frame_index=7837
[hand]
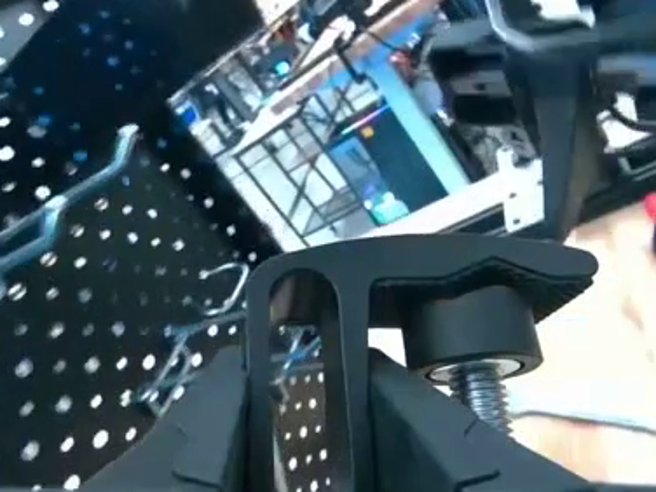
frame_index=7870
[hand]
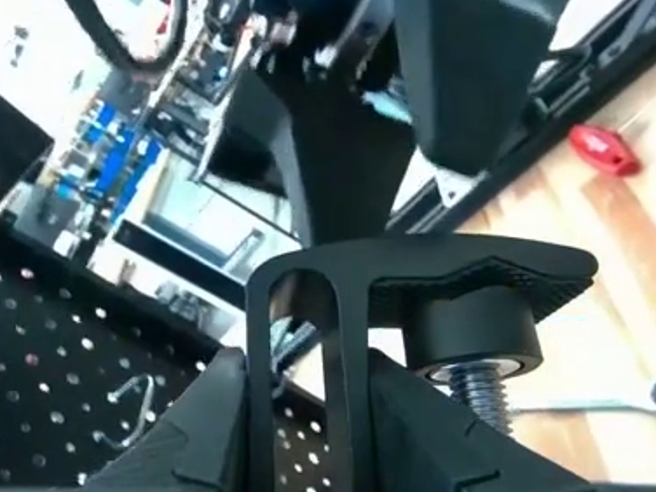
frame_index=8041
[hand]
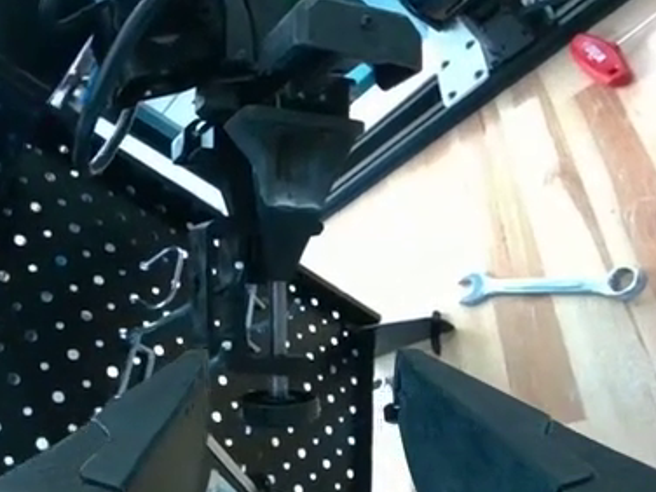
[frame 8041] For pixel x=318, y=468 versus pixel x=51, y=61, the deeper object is pixel x=318, y=468.
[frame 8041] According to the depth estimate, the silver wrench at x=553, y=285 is 41 centimetres from the camera.
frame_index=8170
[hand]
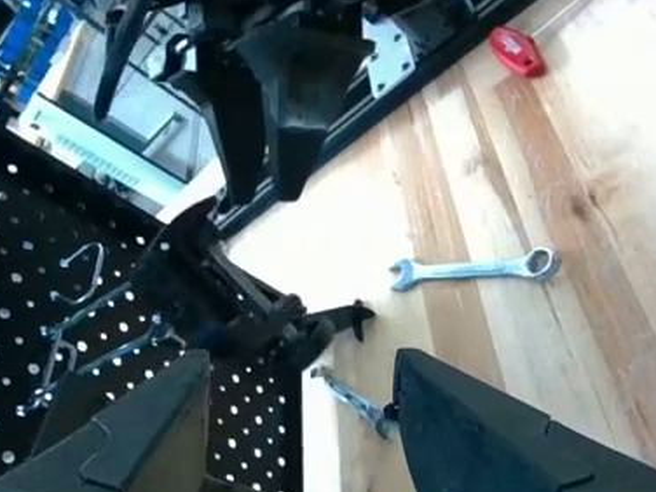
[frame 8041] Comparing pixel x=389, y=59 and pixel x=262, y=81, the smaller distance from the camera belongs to pixel x=389, y=59.
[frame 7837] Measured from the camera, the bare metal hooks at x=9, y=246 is 24 centimetres away.
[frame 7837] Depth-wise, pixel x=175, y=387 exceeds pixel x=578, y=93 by 7 centimetres.
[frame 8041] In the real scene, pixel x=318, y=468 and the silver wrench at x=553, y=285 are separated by 21 centimetres, point to point.
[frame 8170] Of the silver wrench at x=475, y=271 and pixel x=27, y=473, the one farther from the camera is the silver wrench at x=475, y=271.
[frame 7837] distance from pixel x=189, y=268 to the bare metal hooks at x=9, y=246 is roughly 12 centimetres
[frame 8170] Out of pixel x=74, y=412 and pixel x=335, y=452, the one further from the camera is pixel x=335, y=452.
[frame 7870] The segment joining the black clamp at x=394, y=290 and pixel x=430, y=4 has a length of 5 centimetres.
